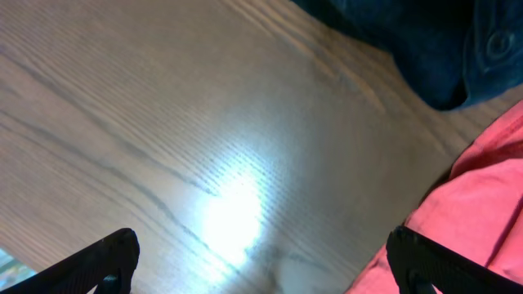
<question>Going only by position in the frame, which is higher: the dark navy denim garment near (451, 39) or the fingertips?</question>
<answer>the dark navy denim garment near (451, 39)</answer>
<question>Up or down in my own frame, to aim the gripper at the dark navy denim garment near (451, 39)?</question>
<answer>up</answer>
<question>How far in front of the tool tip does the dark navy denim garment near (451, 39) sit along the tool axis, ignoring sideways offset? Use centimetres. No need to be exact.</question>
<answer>11 cm</answer>
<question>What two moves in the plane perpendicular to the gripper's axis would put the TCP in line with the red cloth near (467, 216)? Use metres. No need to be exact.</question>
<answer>right 0.22 m, then down 0.12 m</answer>
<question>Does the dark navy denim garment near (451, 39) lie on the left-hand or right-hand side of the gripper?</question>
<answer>right</answer>
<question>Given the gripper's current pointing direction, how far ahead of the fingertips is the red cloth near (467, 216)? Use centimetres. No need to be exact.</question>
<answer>15 cm</answer>
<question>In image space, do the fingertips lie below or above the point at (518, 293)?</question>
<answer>above</answer>
